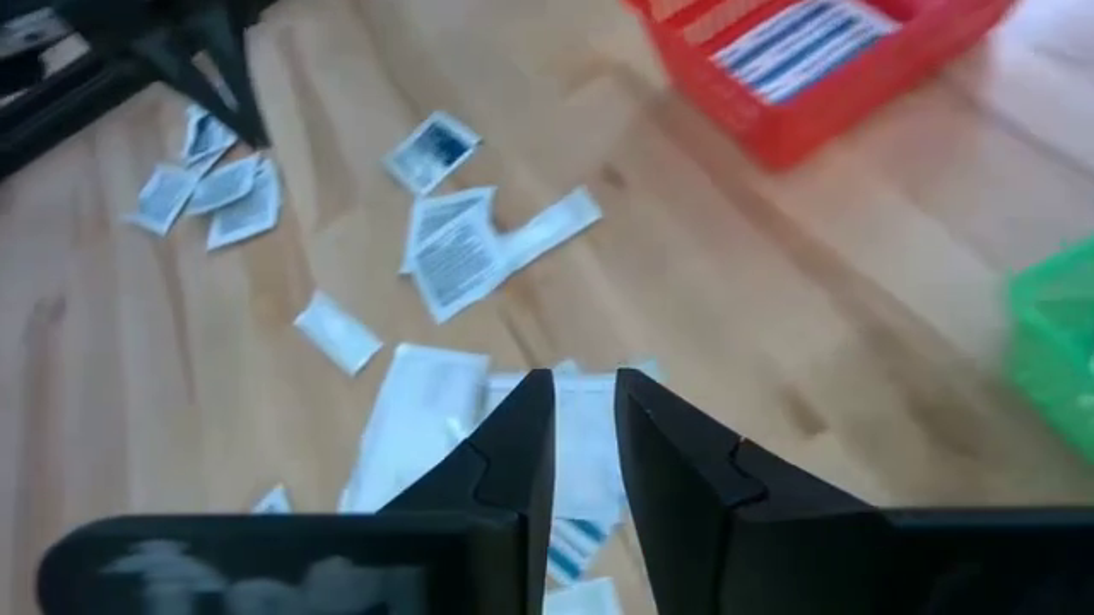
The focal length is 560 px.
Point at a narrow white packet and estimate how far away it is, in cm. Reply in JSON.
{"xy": [344, 339], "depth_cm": 29.3}
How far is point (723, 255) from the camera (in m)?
0.248
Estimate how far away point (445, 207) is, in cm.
31.1
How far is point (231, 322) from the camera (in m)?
0.324
